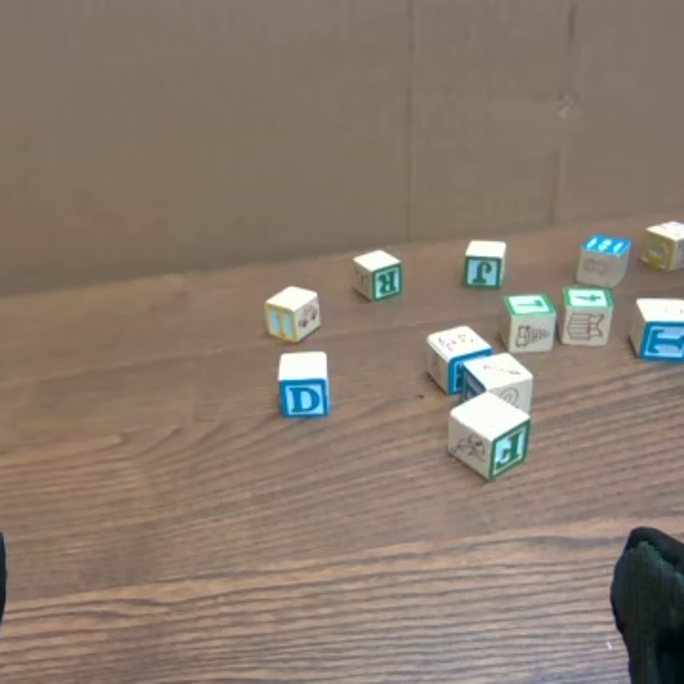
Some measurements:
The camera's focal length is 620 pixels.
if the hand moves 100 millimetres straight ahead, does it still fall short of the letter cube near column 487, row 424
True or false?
True

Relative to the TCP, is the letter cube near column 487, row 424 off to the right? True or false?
True

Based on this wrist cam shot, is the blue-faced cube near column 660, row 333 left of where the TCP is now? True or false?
False

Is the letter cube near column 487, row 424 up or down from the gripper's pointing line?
Down

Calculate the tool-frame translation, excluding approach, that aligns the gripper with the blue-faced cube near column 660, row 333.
Right 24.6 centimetres / down 9.9 centimetres

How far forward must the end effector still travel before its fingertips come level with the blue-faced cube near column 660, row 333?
29.5 centimetres

